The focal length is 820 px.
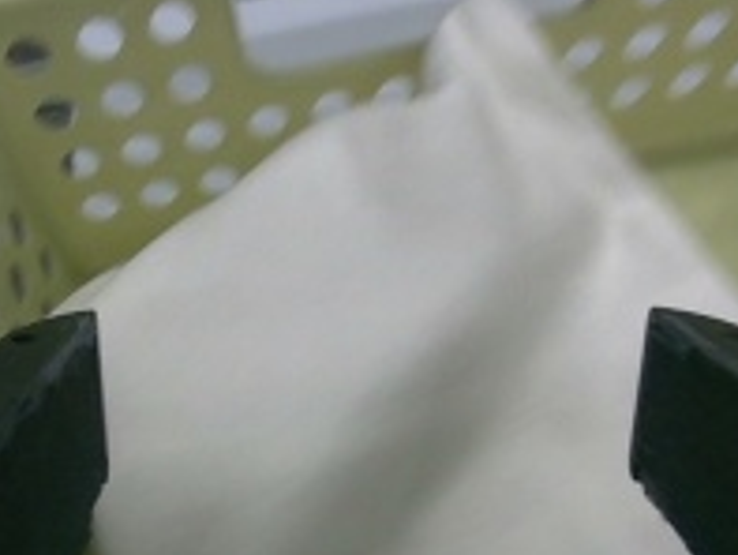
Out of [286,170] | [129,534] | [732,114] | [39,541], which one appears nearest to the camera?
[39,541]

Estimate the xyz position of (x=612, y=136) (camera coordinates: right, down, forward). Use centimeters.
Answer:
(6.3, -3.6, 21.8)

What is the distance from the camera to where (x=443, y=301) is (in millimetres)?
178

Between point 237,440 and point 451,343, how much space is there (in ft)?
0.17

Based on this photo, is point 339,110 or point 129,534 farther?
point 339,110

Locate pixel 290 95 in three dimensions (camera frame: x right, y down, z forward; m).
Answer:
(-0.018, -0.041, 0.185)

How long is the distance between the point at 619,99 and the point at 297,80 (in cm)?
8.3

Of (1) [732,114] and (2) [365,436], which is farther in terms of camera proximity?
(1) [732,114]

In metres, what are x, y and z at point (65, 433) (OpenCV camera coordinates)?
(-0.032, 0.017, 0.084)

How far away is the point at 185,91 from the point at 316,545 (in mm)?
102

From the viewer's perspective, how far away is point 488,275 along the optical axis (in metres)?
0.18

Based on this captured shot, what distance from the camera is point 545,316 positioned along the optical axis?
7.28 inches

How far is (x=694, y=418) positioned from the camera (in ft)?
0.30

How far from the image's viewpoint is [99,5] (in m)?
0.16

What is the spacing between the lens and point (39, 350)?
8.7 cm

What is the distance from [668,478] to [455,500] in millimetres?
87

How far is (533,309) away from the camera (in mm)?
184

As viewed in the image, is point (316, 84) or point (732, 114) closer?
point (316, 84)

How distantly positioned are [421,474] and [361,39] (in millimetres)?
95

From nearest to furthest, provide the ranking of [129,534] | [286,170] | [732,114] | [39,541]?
[39,541], [129,534], [286,170], [732,114]

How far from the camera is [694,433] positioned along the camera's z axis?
0.301 ft

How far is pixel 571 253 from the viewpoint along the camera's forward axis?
0.613 feet
